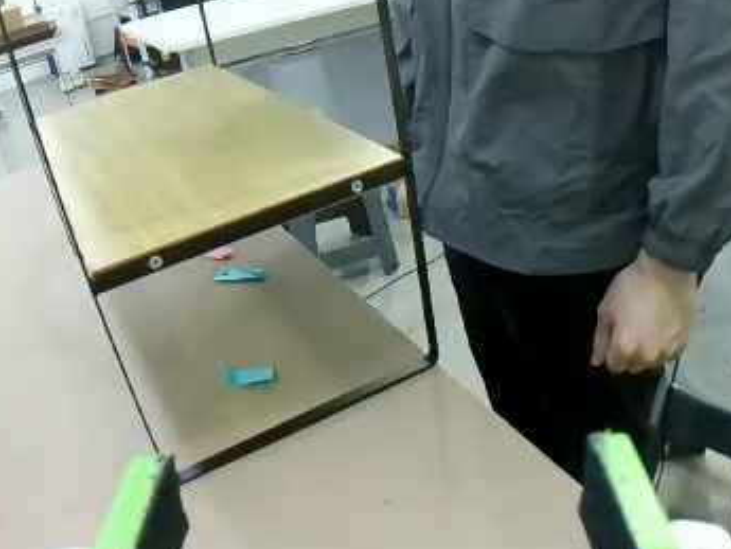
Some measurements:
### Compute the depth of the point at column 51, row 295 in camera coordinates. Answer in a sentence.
The point at column 51, row 295 is at a depth of 0.73 m.

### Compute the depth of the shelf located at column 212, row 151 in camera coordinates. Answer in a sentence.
The shelf located at column 212, row 151 is at a depth of 0.53 m.

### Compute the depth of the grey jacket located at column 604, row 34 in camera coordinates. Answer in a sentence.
The grey jacket located at column 604, row 34 is at a depth of 0.53 m.

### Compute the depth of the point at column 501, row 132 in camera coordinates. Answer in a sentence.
The point at column 501, row 132 is at a depth of 0.63 m.

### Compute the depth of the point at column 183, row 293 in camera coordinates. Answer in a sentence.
The point at column 183, row 293 is at a depth of 0.69 m.

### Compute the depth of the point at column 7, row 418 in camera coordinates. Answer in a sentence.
The point at column 7, row 418 is at a depth of 0.56 m.

